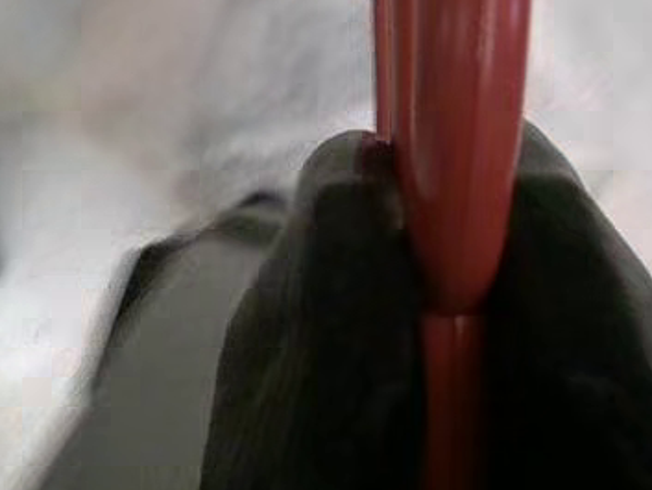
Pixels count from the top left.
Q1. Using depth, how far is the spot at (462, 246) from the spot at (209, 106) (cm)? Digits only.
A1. 56.3

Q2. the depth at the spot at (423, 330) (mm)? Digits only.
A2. 64

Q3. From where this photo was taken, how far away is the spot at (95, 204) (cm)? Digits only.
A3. 62.2

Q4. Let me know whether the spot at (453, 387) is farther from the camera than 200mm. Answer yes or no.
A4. No.

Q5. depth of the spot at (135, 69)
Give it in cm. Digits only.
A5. 59.1

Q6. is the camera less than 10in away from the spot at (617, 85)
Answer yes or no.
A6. No.

